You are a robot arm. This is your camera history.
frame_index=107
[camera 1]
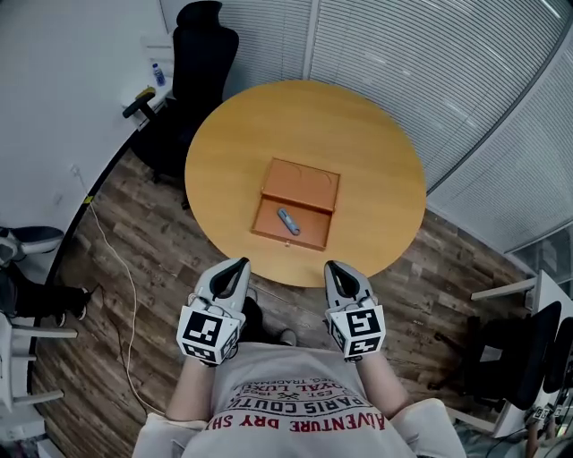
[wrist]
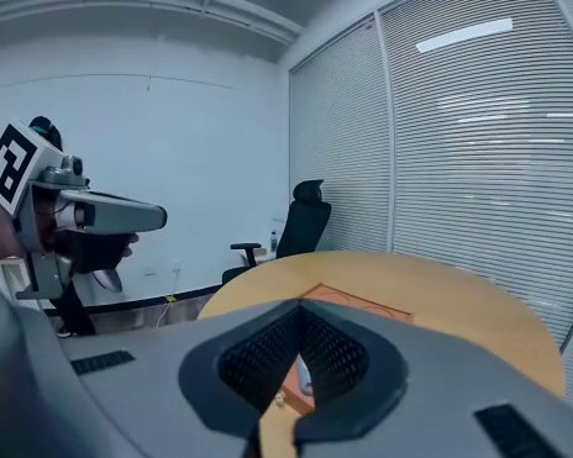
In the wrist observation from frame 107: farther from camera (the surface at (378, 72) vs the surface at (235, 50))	the surface at (235, 50)
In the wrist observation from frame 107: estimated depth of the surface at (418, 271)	2.1 ft
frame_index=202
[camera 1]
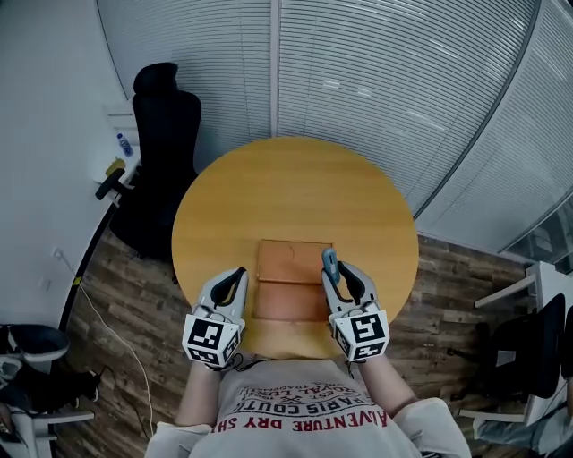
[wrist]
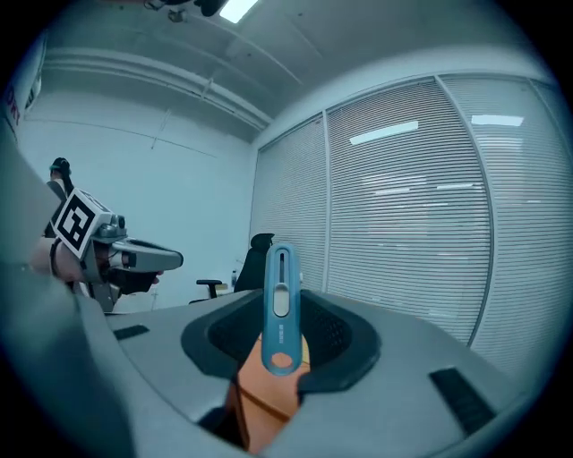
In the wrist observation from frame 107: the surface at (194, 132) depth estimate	5.1 ft
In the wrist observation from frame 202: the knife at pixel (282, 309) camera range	0.3 ft
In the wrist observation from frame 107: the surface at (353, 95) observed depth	3.5 ft
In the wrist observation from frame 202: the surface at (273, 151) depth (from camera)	5.3 ft
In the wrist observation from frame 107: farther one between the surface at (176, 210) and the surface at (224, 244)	the surface at (224, 244)
